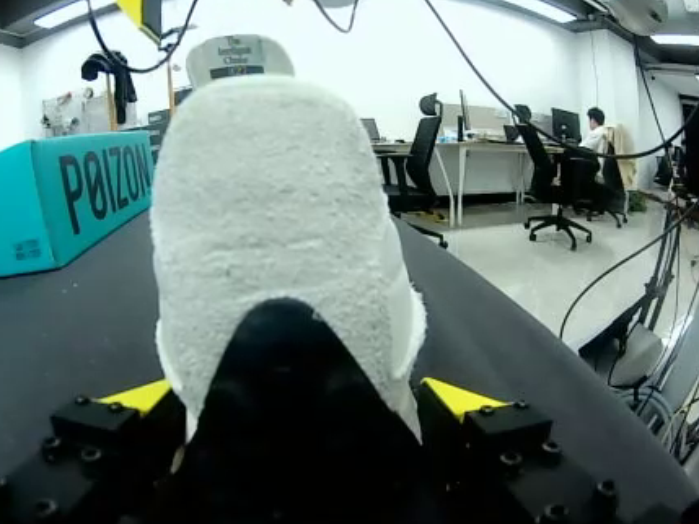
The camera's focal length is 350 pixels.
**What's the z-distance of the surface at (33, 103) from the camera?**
210.8 cm

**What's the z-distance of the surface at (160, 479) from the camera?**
6.8 cm

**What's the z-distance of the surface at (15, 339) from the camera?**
15.8 cm

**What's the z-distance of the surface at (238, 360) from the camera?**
6.0 cm

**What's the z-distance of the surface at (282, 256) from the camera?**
6.2 cm

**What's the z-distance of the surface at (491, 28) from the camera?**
294.5 cm

